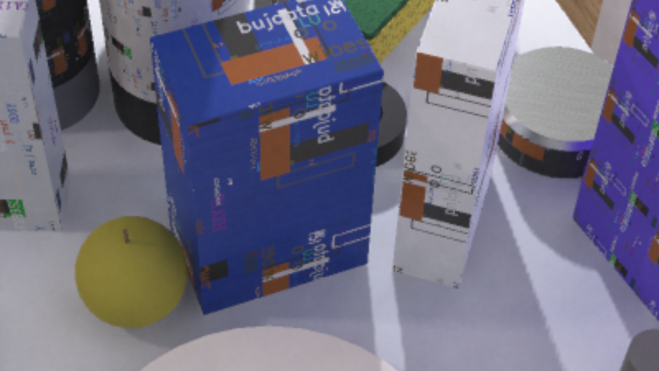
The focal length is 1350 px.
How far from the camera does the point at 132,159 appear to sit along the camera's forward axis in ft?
2.717

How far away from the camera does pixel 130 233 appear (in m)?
0.724

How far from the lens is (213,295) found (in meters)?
0.749

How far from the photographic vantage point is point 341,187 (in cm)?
71.6

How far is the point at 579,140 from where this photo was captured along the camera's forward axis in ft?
2.628

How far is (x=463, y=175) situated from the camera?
697 millimetres

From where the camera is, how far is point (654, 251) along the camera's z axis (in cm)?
74.1

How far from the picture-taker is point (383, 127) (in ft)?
2.704
